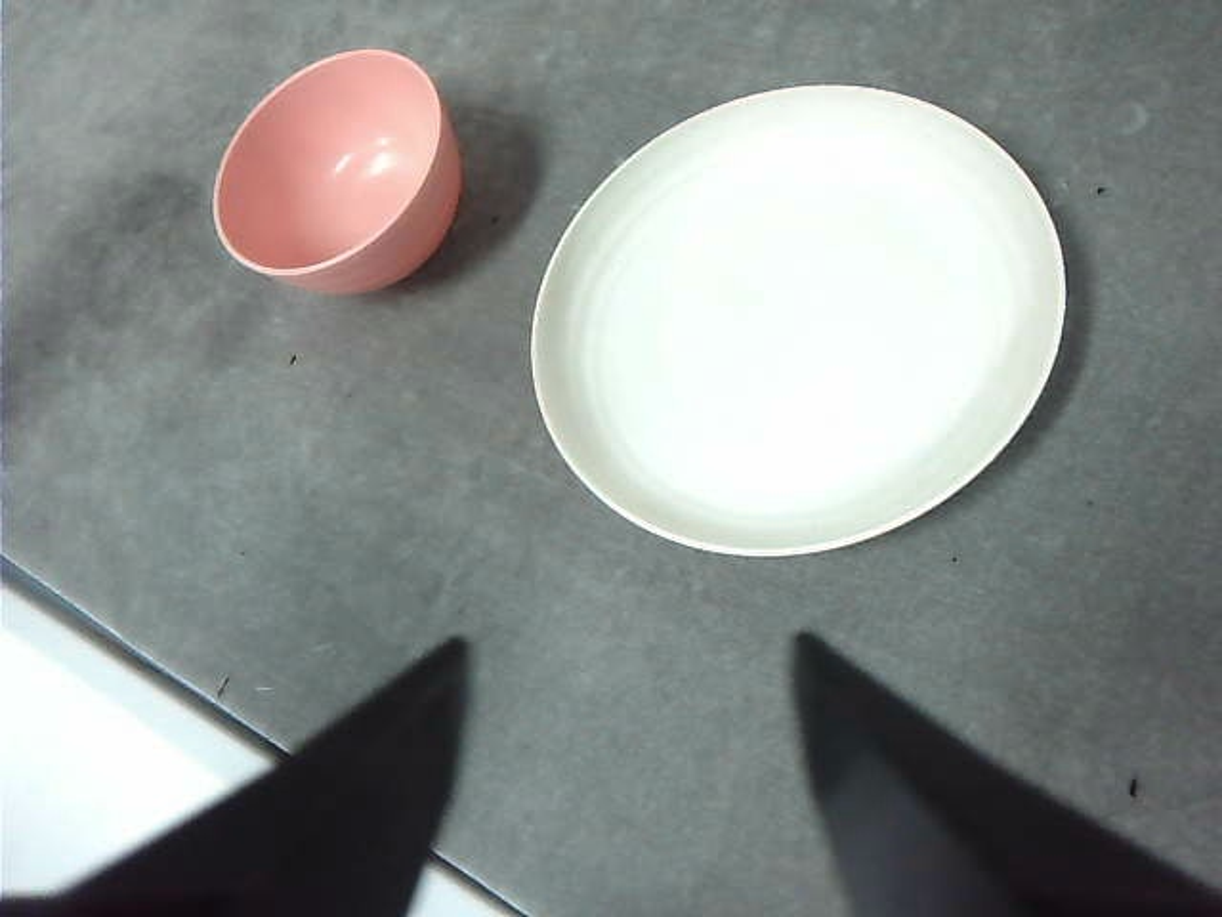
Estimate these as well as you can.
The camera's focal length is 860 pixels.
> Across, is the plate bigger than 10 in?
No
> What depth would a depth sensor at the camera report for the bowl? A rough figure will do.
18 in
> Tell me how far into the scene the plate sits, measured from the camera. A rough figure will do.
14 in
